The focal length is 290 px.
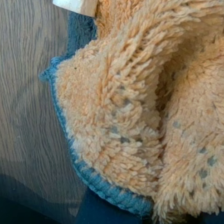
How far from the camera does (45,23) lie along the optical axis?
39.2cm

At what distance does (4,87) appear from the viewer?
0.440 meters

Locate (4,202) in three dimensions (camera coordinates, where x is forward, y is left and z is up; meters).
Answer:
(0.522, 0.185, -0.158)

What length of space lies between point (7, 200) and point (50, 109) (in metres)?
0.202

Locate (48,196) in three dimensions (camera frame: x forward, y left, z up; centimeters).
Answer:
(52.0, 10.9, -14.8)

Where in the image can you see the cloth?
[179,98]

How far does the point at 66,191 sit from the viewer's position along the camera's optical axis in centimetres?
51.1

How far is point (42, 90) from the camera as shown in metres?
0.436

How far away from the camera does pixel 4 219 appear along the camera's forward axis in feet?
1.609

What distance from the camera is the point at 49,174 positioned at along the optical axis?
19.66 inches

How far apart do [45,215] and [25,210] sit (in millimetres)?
38

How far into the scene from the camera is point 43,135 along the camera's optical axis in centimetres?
46.8

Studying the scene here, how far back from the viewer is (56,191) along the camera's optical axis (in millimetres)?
512
